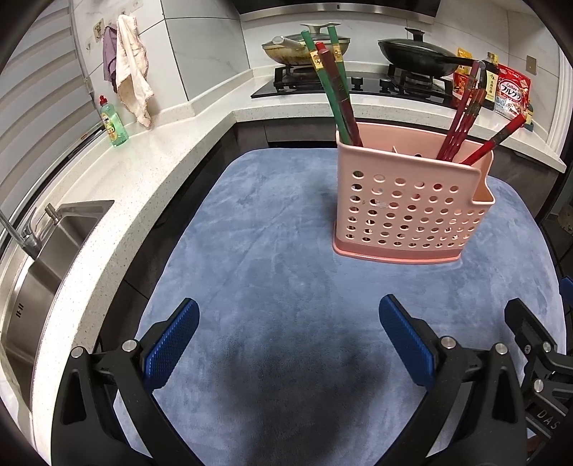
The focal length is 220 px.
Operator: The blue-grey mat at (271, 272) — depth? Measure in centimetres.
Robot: 26 centimetres
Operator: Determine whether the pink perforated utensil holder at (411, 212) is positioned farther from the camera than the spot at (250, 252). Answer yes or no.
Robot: No
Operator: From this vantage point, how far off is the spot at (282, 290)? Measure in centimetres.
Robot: 25 centimetres
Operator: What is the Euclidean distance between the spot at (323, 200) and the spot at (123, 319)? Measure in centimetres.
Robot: 38 centimetres
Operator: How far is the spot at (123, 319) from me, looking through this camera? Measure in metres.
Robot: 0.26 metres
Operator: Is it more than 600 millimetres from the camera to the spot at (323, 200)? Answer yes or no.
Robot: No
